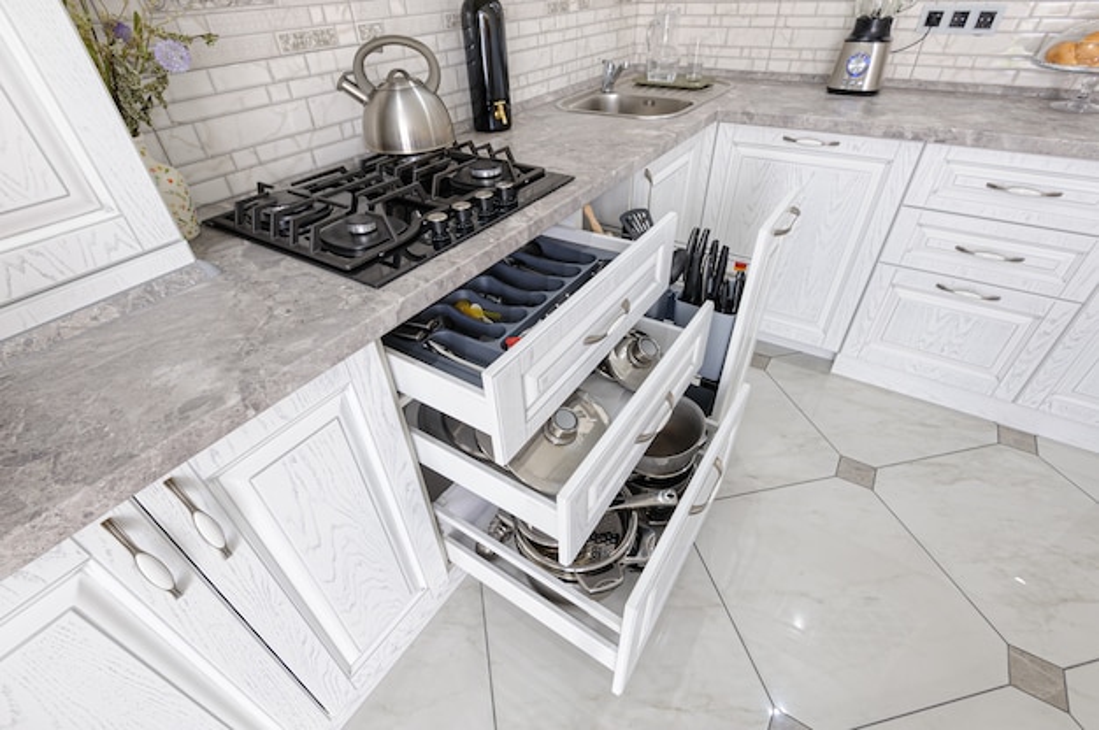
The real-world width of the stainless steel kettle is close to 9 inches.
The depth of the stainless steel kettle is 41 inches.
